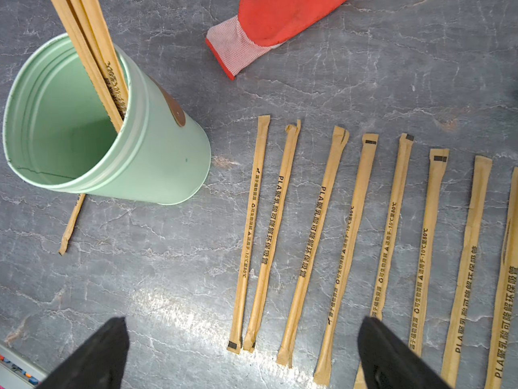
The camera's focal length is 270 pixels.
Question: How far sideways must you move the gripper to be aligned with the mint-green cup located at (68, 153) in cm?
Answer: 14.3 cm left

Question: How far ahead of your fingertips is the mint-green cup located at (68, 153), counting only the way the gripper faces in cm?
Answer: around 14.4 cm

